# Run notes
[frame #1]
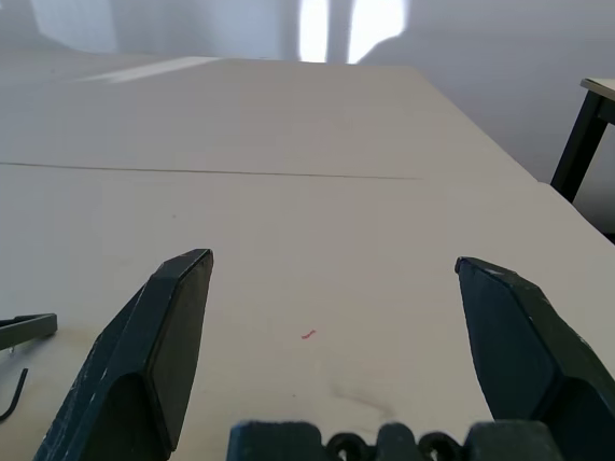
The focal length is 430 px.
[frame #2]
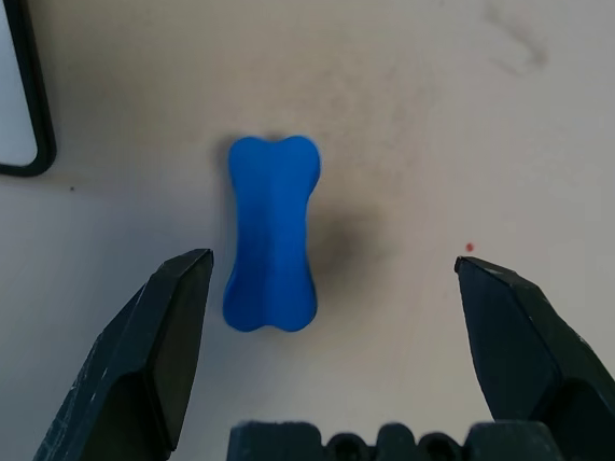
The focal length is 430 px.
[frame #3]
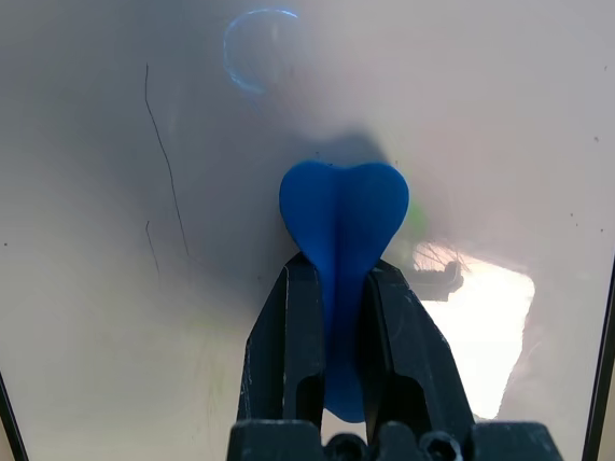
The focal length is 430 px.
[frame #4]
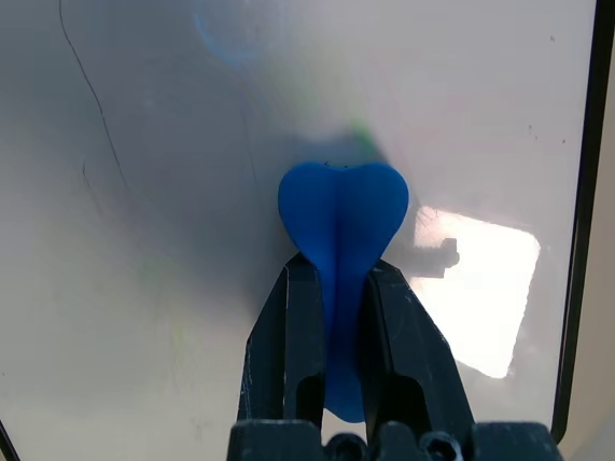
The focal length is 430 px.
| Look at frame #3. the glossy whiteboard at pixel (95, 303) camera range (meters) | 0.138 |
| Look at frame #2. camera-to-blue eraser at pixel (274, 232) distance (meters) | 0.151 |
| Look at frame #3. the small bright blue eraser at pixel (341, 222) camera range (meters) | 0.107 |
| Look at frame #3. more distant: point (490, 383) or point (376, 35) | point (490, 383) |
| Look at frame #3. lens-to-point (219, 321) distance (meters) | 0.140 |
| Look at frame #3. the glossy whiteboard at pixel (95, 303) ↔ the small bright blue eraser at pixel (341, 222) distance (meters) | 0.088 |
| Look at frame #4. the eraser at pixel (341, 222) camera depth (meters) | 0.106 |
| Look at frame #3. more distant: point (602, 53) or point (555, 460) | point (602, 53) |
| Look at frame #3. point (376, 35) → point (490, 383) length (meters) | 0.121 |
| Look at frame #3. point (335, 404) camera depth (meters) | 0.110 |
